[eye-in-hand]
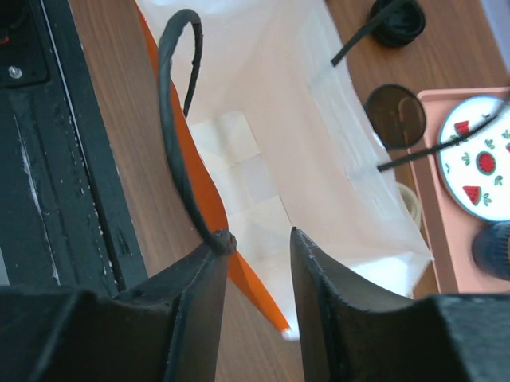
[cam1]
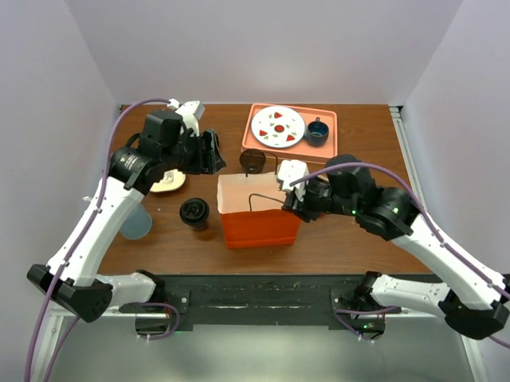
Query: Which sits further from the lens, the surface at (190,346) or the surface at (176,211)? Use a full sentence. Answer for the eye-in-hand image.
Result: Between the surface at (190,346) and the surface at (176,211), the one that lies farther from the camera is the surface at (176,211).
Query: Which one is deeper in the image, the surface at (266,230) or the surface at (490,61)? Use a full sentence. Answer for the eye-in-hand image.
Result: Between the surface at (490,61) and the surface at (266,230), the object deeper in the scene is the surface at (490,61).
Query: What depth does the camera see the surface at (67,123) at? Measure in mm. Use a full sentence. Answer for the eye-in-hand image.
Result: The camera depth at the surface at (67,123) is 406 millimetres.
